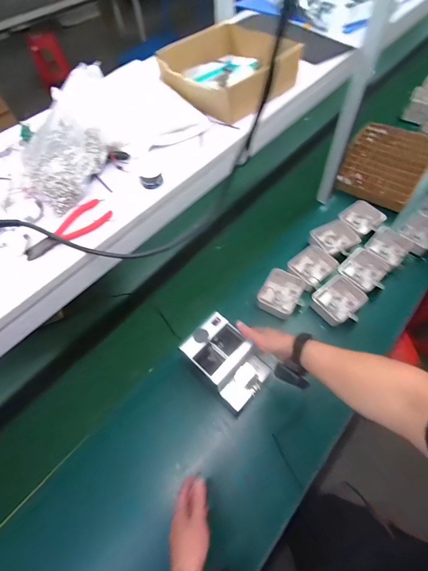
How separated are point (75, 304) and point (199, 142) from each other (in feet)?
1.799

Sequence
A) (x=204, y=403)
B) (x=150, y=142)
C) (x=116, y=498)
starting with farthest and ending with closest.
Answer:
(x=116, y=498)
(x=204, y=403)
(x=150, y=142)

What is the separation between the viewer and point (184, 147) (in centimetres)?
51.8

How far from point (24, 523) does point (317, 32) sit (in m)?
1.613

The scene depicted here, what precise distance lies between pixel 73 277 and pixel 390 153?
1198 millimetres

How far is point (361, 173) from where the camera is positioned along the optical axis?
1.044 m

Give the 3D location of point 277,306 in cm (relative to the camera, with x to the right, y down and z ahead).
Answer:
(17.7, 5.9, 80.6)

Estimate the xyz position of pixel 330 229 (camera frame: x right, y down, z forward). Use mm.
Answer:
(386, -184, 962)

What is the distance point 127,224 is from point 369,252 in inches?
29.64

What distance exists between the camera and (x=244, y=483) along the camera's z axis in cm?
76.9

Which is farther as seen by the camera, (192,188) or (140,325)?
(140,325)

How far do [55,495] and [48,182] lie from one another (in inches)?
42.51

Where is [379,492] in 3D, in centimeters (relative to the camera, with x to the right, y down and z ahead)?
(40.5, 50.6, 71.4)

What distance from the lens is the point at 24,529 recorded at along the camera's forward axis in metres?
0.904

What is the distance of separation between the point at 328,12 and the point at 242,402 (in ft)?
3.156

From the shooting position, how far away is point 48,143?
44.2 cm

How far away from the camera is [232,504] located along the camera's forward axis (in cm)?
74.5

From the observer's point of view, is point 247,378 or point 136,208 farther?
point 247,378

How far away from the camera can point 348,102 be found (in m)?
0.774

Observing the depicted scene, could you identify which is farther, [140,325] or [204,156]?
[140,325]

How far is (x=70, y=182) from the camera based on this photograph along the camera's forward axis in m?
0.430

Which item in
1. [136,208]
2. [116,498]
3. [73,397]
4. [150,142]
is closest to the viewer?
[136,208]

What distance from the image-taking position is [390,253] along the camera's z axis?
0.877m
